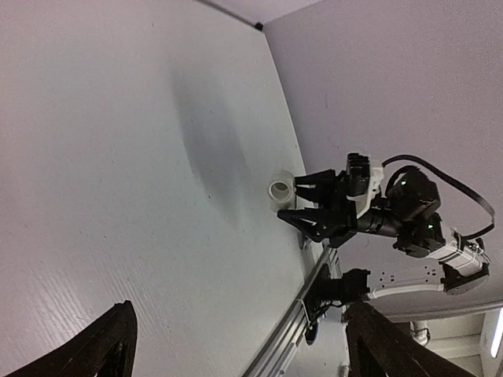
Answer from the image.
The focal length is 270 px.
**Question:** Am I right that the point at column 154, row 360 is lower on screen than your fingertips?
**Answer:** Yes

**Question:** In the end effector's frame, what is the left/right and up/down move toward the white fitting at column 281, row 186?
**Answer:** Right by 4.9 centimetres, down by 7.3 centimetres

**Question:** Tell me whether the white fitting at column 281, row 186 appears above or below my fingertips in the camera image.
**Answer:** Above

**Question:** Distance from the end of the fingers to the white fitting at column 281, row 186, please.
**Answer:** Approx. 28.0 centimetres

